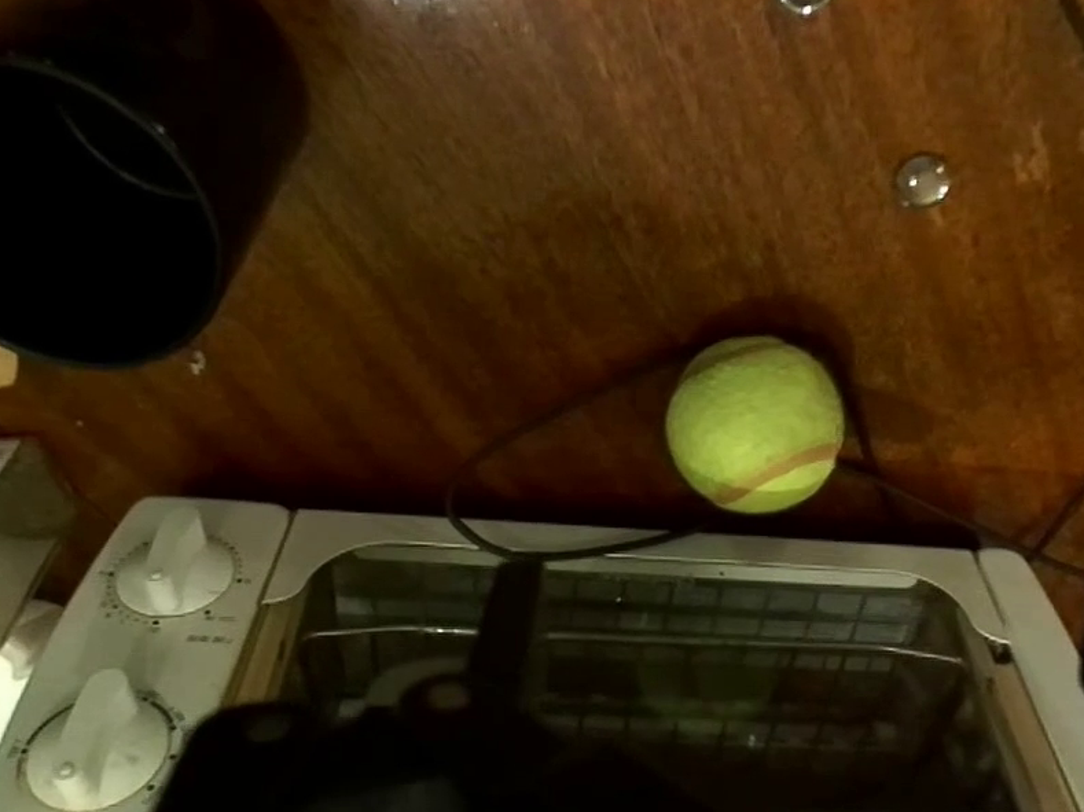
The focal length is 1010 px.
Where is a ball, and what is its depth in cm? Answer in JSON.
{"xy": [757, 416], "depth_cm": 33.9}
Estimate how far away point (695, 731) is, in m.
0.406
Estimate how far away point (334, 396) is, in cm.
39.5
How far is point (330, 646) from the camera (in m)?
0.377
